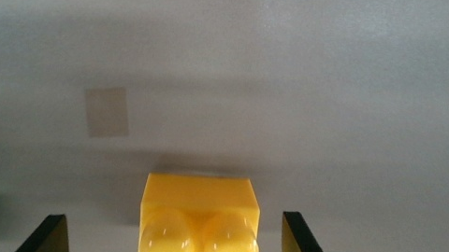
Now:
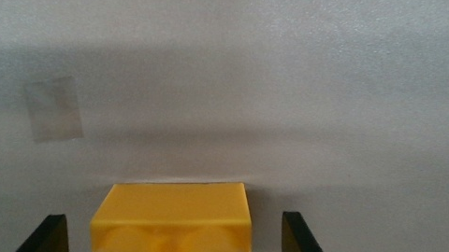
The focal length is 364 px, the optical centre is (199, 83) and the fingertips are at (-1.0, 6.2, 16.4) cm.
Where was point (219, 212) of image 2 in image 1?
[234, 200]
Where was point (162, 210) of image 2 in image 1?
[191, 197]
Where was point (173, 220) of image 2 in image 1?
[201, 205]
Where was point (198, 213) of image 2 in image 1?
[219, 201]
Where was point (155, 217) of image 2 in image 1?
[187, 202]
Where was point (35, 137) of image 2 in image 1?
[89, 133]
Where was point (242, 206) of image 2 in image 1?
[251, 197]
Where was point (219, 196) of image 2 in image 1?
[233, 188]
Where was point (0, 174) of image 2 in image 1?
[58, 158]
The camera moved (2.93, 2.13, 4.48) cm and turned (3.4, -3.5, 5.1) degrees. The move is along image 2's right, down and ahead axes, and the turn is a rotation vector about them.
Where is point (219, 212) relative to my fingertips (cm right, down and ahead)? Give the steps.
Match in image 1: (234, 200)
Lens distortion: small
Corrected for the turn = (234, 200) rotated by (-3.4, 3.5, -5.1) degrees = (269, 221)
Shift in x = 269 - 219 = 50 px
Pixels from centre = 269 - 199 = 70 px
Depth = (focal length * move right - pixels from centre * move ahead) / shift = (364 * 2.93 - 70 * 4.48) / 50 = (1066.52 - 313.6) / 50 = 752.92 / 50 = 15.1 cm
Right of the camera = (x - centre x) * depth / focal length = (219 - 199) * 15.1 / 364 = 0.8 cm
Down from the camera = (y - centre y) * depth / focal length = (212 - 83) * 15.1 / 364 = 5.4 cm
Offset = (right, down, depth) - fingertips = (0.8, 5.4, 15.1) - (-1.0, 6.2, 16.4) = (1.8, -0.8, -1.3) cm
Between the fingers? yes
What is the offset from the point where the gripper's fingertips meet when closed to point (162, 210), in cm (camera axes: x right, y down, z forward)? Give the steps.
Match in image 1: (191, 197)
Lens distortion: small
Corrected for the turn = (191, 197) rotated by (-3.4, 3.5, -5.1) degrees = (225, 221)
Shift in x = 225 - 162 = 63 px
Pixels from centre = 225 - 199 = 26 px
Depth = (focal length * move right - pixels from centre * move ahead) / shift = (364 * 2.93 - 26 * 4.48) / 63 = (1066.52 - 116.48) / 63 = 950.04 / 63 = 15.1 cm
Right of the camera = (x - centre x) * depth / focal length = (162 - 199) * 15.1 / 364 = -1.5 cm
Down from the camera = (y - centre y) * depth / focal length = (210 - 83) * 15.1 / 364 = 5.3 cm
Offset = (right, down, depth) - fingertips = (-1.5, 5.3, 15.1) - (-1.0, 6.2, 16.4) = (-0.5, -0.9, -1.3) cm
Between the fingers? maybe
